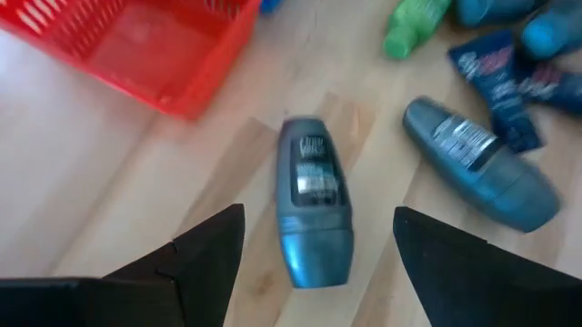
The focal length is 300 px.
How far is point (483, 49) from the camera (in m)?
0.228
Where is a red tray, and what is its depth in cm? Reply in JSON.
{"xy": [145, 50], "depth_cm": 21.7}
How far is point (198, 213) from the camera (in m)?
0.200
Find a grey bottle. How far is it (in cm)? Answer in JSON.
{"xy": [313, 200], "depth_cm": 17.6}
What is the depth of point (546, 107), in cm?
25.1
